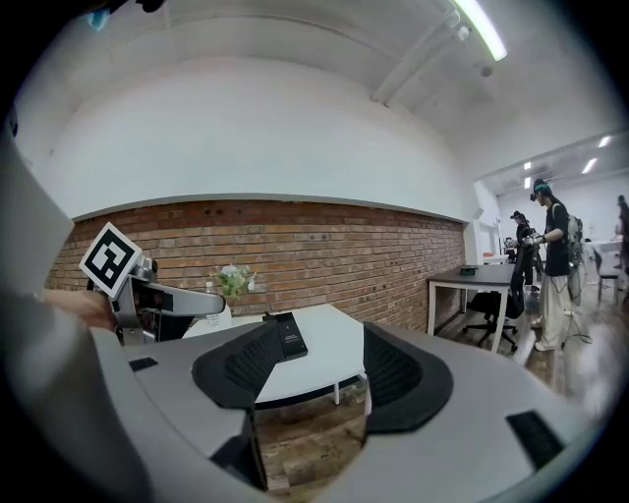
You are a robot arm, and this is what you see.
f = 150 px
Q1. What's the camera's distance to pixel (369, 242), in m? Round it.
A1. 1.13 m, roughly.

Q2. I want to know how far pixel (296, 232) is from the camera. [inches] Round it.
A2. Looks like 37 in.

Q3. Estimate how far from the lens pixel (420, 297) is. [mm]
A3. That's 1319 mm.

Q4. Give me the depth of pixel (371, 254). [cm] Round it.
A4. Roughly 113 cm.

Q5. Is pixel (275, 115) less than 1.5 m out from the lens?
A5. Yes.

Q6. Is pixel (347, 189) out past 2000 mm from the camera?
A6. No.

